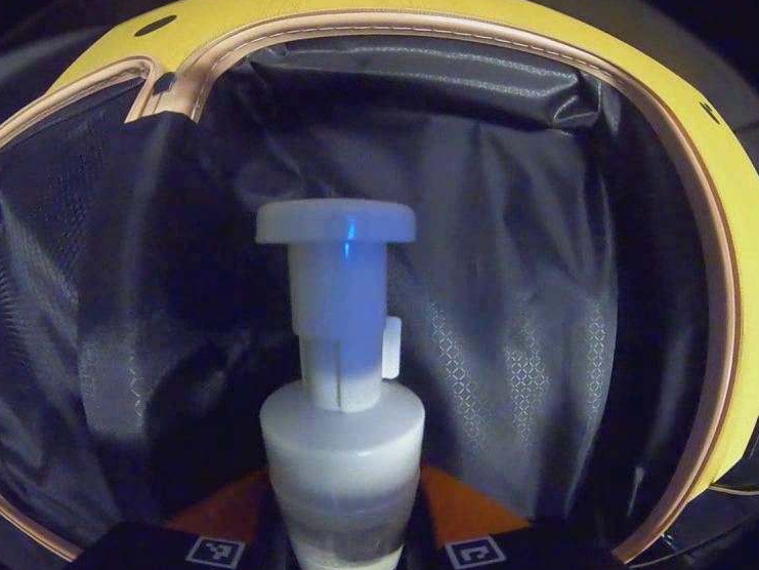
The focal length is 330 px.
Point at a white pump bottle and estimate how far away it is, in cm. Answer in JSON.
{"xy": [340, 423], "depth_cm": 7.5}
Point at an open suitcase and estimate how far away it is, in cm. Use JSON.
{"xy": [512, 281], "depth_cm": 12.2}
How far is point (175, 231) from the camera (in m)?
0.097
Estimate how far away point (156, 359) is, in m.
0.093
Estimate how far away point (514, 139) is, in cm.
12.0
